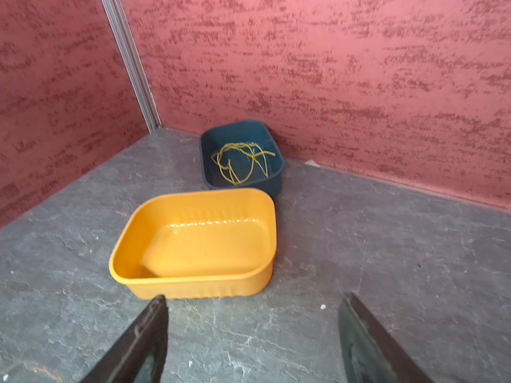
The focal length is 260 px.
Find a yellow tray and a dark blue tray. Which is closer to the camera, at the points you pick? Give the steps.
Yellow tray: pixel (204, 287), depth ≈ 34.7 cm
Dark blue tray: pixel (272, 183), depth ≈ 48.6 cm
Compare the depths: 34.7 < 48.6
Closer: yellow tray
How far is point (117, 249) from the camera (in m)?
0.392
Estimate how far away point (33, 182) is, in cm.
65.4
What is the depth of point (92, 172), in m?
0.699
